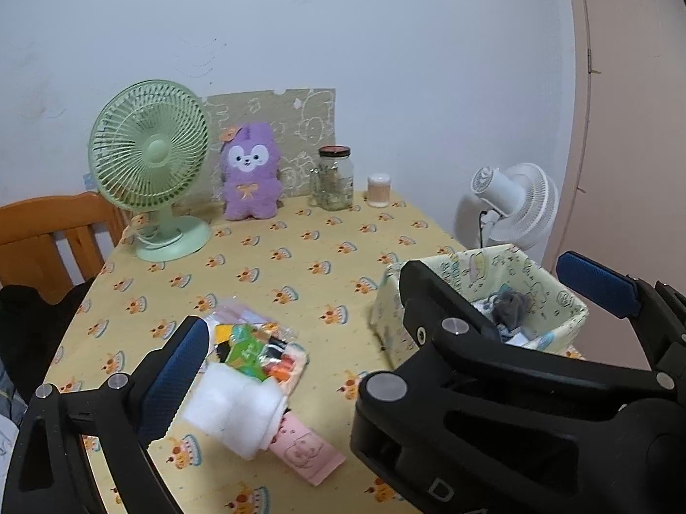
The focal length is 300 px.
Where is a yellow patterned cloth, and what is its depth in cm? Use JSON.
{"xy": [290, 266], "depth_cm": 49.7}
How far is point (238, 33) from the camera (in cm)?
56.4
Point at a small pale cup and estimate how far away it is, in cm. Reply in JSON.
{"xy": [378, 189], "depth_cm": 70.0}
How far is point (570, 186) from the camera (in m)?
0.951
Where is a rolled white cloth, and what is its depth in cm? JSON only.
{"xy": [234, 409], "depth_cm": 22.7}
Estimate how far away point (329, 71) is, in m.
0.661
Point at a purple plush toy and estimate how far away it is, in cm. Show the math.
Pixel: (251, 171)
Opposite edges: (222, 173), (277, 170)
Size in the image = √((277 − 222)² + (173 − 170)²) = 55 px
Physical size ≈ 12.6 cm
Distance from the camera = focal length × physical size ÷ size in the image = 300 × 12.6 ÷ 55 = 68.7 cm
